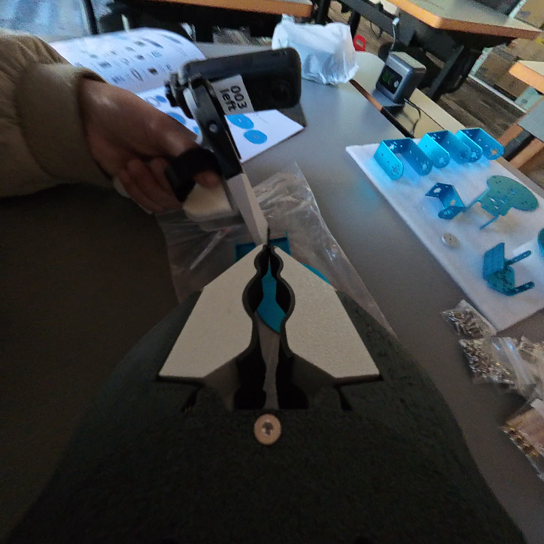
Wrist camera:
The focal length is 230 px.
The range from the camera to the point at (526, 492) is 17 centimeters.
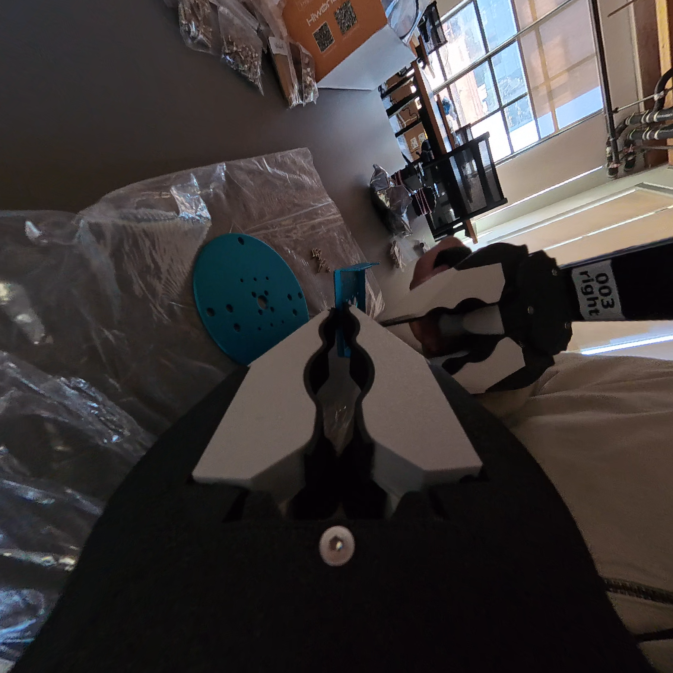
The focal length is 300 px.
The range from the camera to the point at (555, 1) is 417 centimeters.
